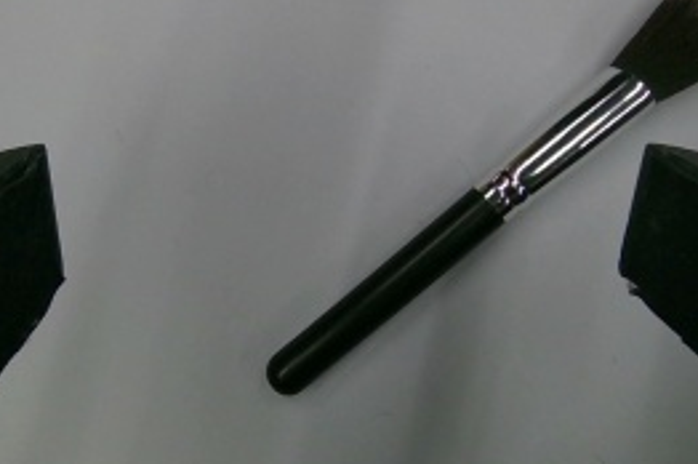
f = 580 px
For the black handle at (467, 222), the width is 0.01 meters.
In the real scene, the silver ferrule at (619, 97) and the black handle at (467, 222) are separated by 0.05 meters, point to point.
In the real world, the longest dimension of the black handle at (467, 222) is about 0.07 meters.
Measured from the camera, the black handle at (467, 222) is 0.15 meters away.
